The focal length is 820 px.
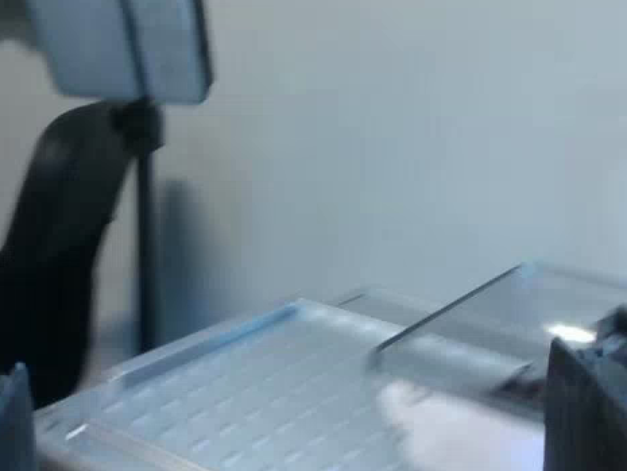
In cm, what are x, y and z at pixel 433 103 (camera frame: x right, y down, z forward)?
(17.6, -19.4, 121.9)

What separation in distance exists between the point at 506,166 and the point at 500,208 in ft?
0.20

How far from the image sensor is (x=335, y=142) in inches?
52.18

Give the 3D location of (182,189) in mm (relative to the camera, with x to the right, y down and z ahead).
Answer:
(-243, -86, 1525)

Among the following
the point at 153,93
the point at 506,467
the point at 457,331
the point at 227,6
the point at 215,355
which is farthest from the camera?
the point at 227,6

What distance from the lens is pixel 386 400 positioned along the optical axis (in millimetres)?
297

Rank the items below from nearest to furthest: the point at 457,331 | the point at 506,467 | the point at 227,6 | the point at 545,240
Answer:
the point at 506,467
the point at 457,331
the point at 545,240
the point at 227,6

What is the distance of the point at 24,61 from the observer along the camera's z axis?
1.61m

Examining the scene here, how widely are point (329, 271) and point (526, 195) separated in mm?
363

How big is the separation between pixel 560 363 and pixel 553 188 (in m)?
1.09

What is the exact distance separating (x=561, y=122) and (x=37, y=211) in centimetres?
77.3

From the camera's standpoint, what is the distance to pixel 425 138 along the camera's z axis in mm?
1238

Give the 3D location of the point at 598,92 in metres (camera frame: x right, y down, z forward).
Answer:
(0.368, -0.185, 1.090)

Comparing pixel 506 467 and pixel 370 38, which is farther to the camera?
pixel 370 38

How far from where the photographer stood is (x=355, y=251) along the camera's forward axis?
1.35 meters

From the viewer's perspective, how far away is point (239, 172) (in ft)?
4.74

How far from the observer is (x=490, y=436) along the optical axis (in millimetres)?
275

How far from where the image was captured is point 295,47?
52.51 inches

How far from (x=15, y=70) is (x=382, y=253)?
84.3 cm

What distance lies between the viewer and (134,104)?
39.16 inches

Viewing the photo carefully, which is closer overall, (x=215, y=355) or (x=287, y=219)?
(x=215, y=355)

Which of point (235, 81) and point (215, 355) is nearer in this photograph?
point (215, 355)

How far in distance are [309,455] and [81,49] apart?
720 mm
